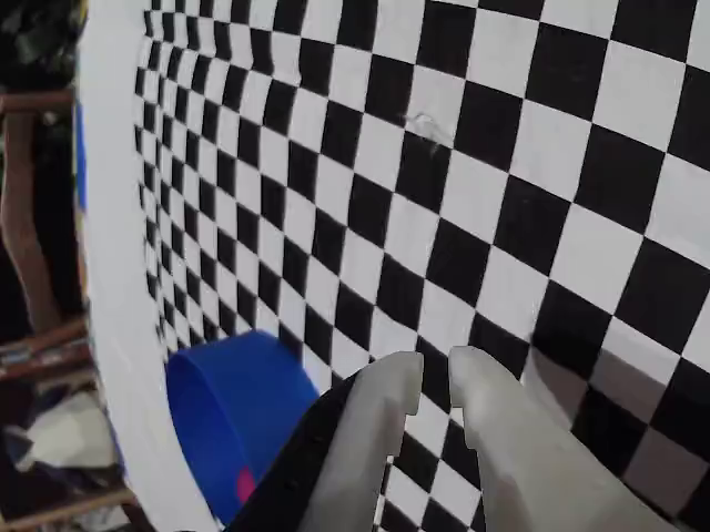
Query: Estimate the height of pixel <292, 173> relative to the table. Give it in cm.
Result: It's 0.0 centimeters up.
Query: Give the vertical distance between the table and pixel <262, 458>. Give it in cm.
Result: Its height is 3.5 centimeters.
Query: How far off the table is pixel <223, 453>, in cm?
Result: Its height is 1.7 centimeters.
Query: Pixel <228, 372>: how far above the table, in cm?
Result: Its height is 3.0 centimeters.
